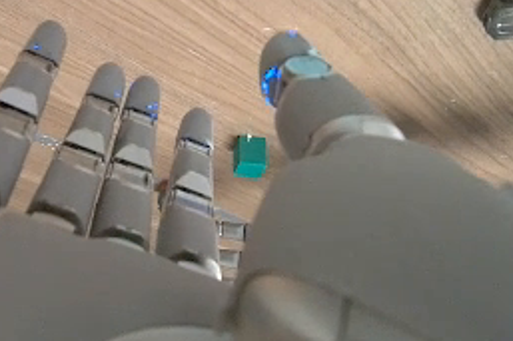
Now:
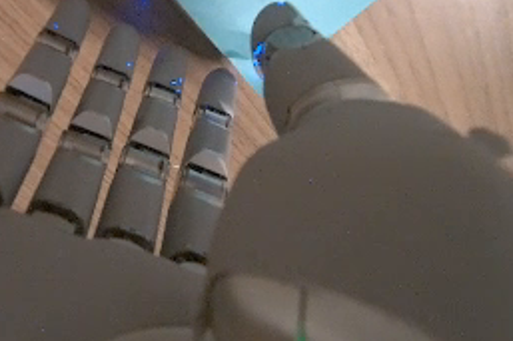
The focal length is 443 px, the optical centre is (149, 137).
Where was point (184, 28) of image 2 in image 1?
out of view
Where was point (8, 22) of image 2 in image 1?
out of view
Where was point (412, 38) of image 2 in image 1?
out of view
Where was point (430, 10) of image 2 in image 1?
out of view
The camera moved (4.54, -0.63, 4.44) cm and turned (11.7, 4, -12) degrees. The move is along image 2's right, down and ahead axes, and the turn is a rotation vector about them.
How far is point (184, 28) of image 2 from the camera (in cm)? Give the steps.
In image 1: out of view, so can't triangulate
Depth by eye ≈ 19.2 cm
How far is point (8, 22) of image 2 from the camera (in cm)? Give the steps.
In image 1: out of view, so can't triangulate
Depth by eye ≈ 21.0 cm
